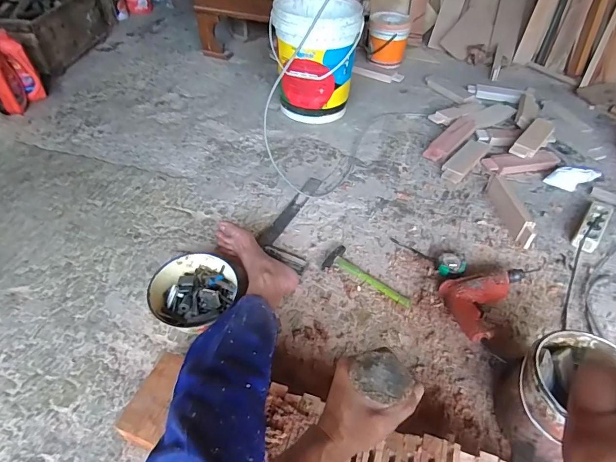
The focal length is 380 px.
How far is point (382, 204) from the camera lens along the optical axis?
1.14 meters

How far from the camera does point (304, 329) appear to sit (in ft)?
2.79

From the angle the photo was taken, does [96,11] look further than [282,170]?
Yes

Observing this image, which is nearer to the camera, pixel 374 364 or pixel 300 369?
pixel 374 364

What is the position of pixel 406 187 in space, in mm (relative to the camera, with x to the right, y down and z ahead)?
(314, -138, 1209)

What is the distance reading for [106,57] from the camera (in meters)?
1.86

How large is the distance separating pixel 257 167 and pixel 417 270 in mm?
629

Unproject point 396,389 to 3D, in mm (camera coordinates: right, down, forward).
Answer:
(85, 151, 357)

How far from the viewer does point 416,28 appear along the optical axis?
2089 mm

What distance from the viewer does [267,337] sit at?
69.3cm

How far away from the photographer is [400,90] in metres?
1.66

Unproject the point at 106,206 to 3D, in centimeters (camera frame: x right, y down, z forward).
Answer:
(-57.2, -6.9, 110.5)

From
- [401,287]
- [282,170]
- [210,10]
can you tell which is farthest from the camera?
[210,10]

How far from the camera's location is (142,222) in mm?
1067

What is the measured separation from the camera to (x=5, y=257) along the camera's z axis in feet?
3.11

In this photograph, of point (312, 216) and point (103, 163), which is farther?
point (103, 163)

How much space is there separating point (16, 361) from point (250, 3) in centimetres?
173.3

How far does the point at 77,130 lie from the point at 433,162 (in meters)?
1.27

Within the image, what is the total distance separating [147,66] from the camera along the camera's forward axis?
1.83m

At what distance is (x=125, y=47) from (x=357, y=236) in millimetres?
1685

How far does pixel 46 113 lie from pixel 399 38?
148.4 centimetres

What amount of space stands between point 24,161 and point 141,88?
560mm

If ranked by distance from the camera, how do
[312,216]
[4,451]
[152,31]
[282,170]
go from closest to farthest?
[4,451] < [312,216] < [282,170] < [152,31]
